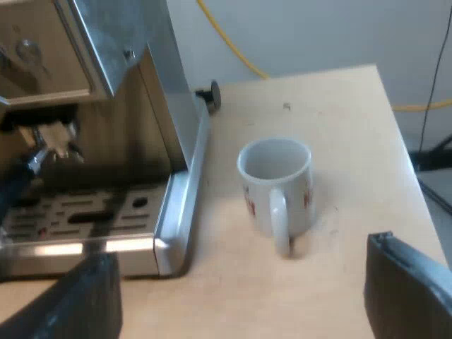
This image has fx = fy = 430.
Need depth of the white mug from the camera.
44.6 cm, roughly.
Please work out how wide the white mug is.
roughly 7.6 cm
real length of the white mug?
My estimate is 12.2 cm.
